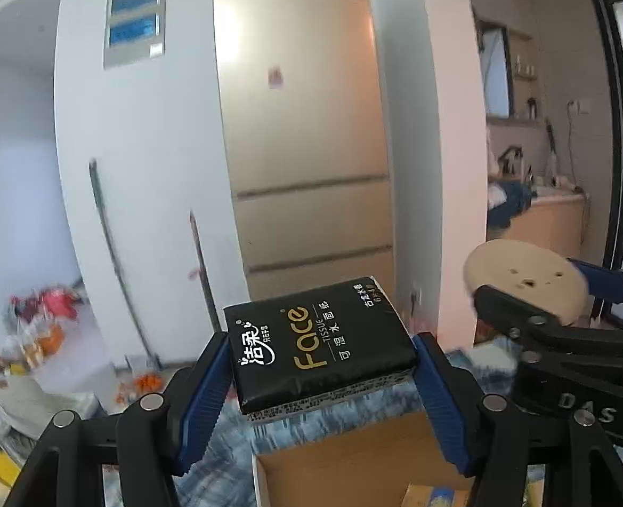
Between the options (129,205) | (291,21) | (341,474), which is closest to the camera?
(341,474)

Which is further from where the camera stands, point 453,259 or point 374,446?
point 453,259

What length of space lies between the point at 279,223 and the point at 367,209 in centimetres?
29.7

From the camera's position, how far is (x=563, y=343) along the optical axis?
93mm

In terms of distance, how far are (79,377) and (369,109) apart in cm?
215.0

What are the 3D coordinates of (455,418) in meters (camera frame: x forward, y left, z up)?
(0.067, -0.035, -0.040)

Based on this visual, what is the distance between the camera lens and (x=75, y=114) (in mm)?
1200

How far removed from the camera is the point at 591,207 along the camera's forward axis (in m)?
1.430

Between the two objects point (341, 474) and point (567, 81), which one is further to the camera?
point (567, 81)

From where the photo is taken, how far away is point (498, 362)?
1.553 feet

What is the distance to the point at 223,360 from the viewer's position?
0.101 m

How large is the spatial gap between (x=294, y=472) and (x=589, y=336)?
35.5cm

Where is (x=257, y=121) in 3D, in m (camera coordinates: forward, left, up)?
(0.935, 0.168, 0.401)

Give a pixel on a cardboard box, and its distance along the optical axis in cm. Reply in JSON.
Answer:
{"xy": [355, 467], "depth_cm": 33.0}

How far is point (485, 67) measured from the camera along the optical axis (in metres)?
1.586

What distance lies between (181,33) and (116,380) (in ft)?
6.145

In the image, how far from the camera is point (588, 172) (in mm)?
1414

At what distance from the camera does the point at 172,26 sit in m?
1.174
